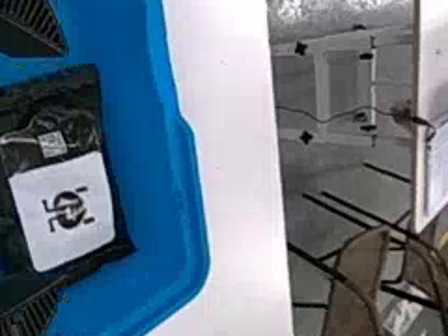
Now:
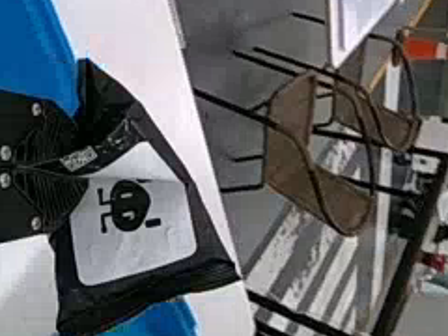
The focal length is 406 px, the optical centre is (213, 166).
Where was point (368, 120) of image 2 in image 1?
[444, 286]
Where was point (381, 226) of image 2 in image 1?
out of view
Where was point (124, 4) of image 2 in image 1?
[243, 170]
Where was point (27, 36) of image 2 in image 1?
[171, 208]
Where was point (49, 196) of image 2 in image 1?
moved
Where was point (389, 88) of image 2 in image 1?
out of view
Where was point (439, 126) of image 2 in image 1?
out of view
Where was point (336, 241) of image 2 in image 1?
out of view
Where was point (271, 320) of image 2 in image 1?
out of view
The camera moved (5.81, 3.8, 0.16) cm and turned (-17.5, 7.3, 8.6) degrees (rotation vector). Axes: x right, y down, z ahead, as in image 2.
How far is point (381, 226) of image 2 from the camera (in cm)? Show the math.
Same point in image 1: out of view, so can't triangulate
Estimated depth ~ 599.1 cm
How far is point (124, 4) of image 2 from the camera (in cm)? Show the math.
Same point in image 1: (243, 170)
Lens distortion: small
Corrected for the turn = (243, 170) rotated by (17.5, -7.3, -8.6) degrees = (182, 42)
Parallax in x = 182 - 124 = 58 px
Pixels from centre = 182 - 213 = -31 px
Depth = (focal length * move right - pixels from centre * move ahead) / parallax = (406 * 5.81 - (-31) * 0.16) / 58 = (2358.86 - (-4.96)) / 58 = 2363.82 / 58 = 40.8 cm
